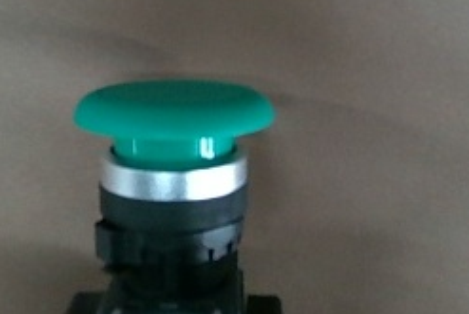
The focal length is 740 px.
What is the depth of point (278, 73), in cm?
17.0
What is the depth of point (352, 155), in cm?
17.2
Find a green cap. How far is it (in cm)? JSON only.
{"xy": [171, 113], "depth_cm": 13.7}
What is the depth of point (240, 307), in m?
0.141
